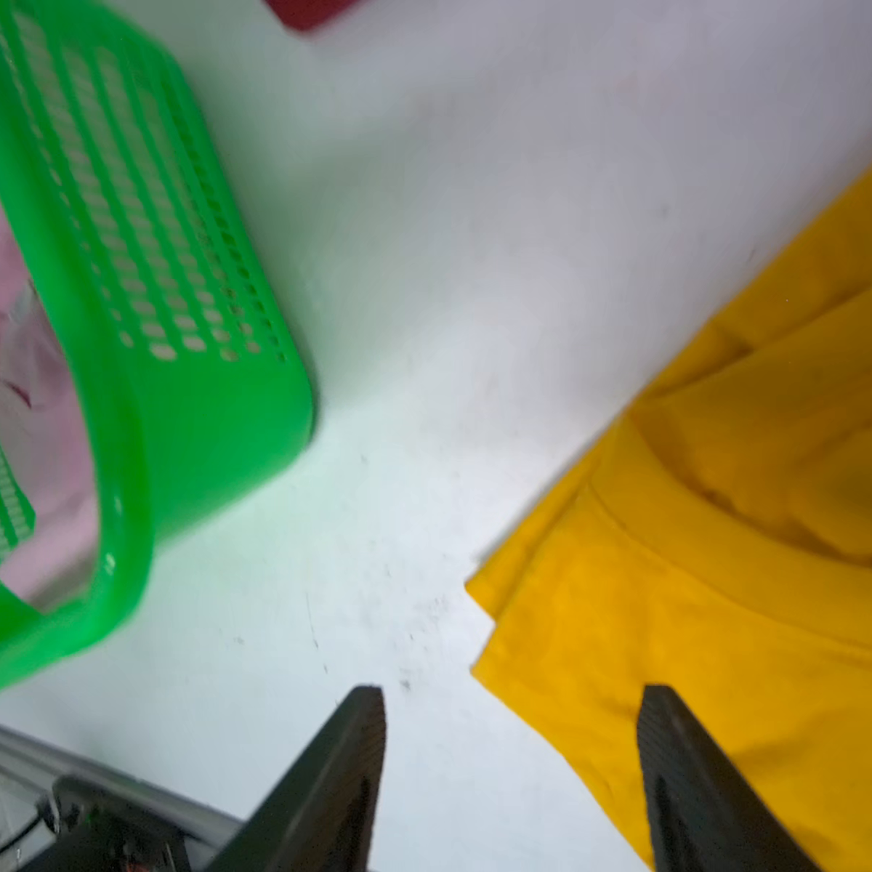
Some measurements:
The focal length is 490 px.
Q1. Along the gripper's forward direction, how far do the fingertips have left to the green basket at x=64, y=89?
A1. Around 5.0 inches forward.

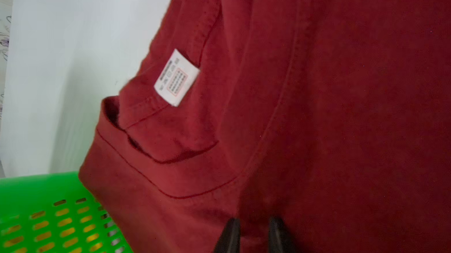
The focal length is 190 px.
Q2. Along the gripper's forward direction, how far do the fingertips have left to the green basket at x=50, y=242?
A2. Around 0.4 inches forward.

